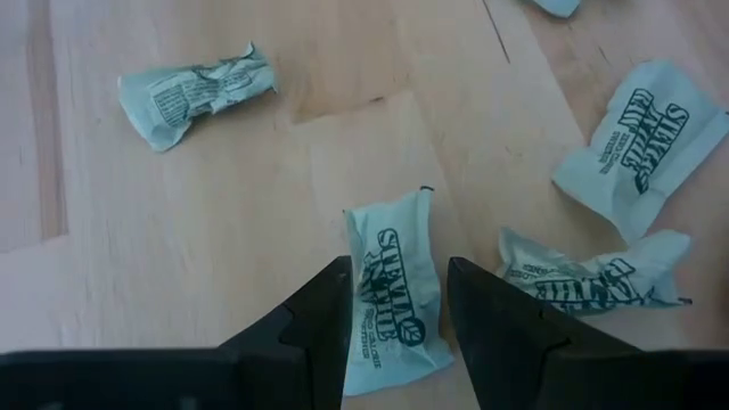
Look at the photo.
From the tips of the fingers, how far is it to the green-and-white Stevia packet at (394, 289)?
About 0.4 in.
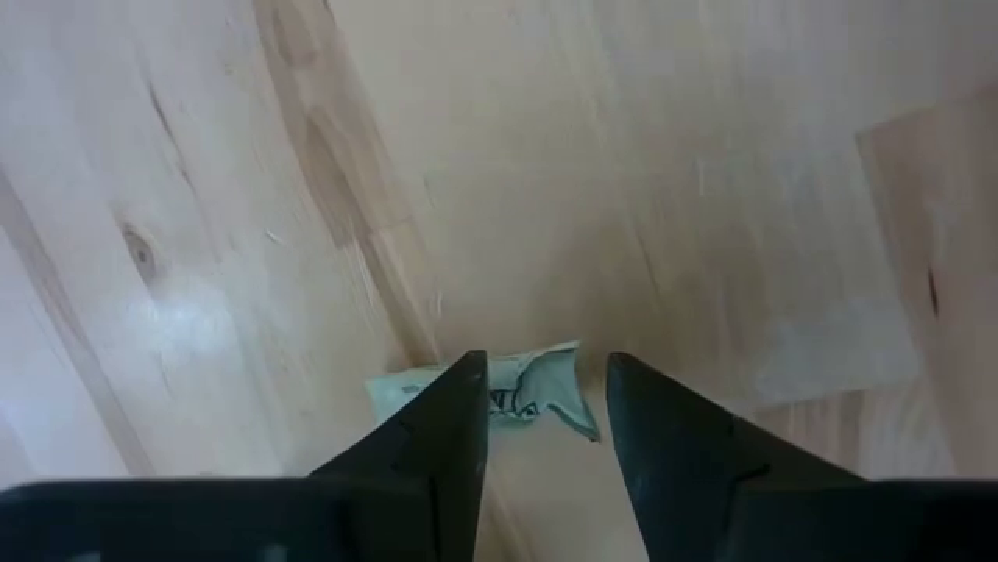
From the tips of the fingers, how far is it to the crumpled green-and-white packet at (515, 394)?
About 0.5 in.
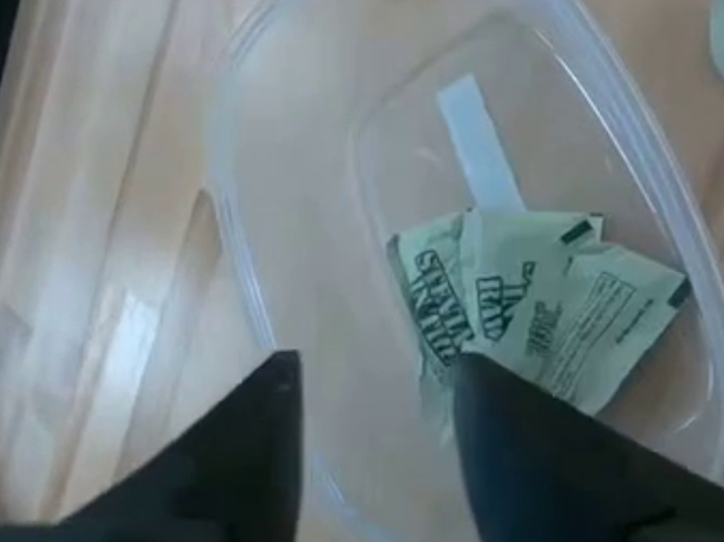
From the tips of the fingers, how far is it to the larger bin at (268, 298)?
About 4.9 in.
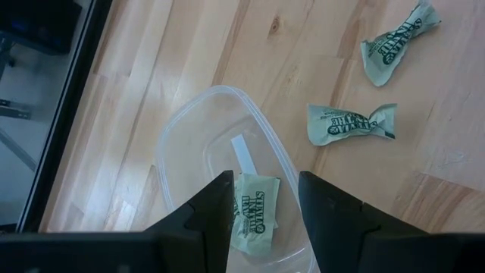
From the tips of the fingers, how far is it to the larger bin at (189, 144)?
About 5.8 in.
